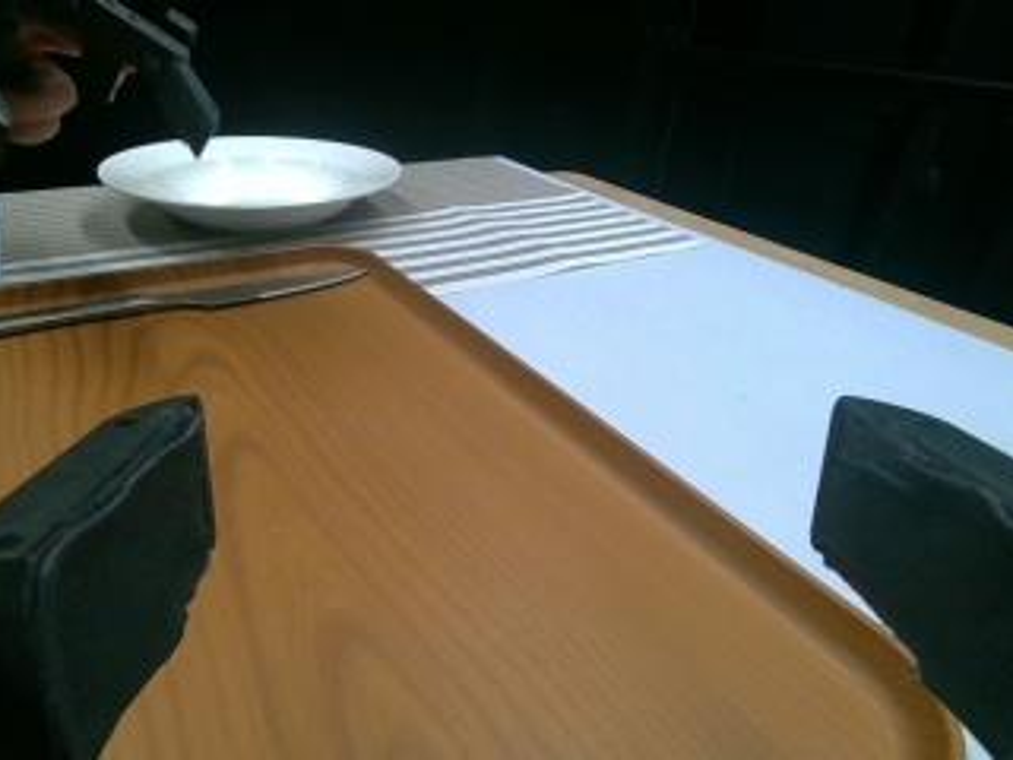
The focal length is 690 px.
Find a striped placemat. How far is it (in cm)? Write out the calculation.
Position in the image: (476, 226)
Opposite edges: (0, 260), (637, 212)
Size in pixels = √((637 - 0)² + (260 - 212)²) = 639 px
True size ≈ 46.6 cm
Depth = focal length · true size / size in pixels = 690 · 46.6 / 639 = 50.3 cm
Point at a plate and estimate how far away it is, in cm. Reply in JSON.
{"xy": [267, 182], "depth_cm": 55.4}
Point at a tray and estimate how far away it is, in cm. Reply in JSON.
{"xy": [485, 593], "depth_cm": 20.1}
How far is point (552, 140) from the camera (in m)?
1.111
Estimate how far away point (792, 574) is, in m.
0.202
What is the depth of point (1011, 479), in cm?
6.7
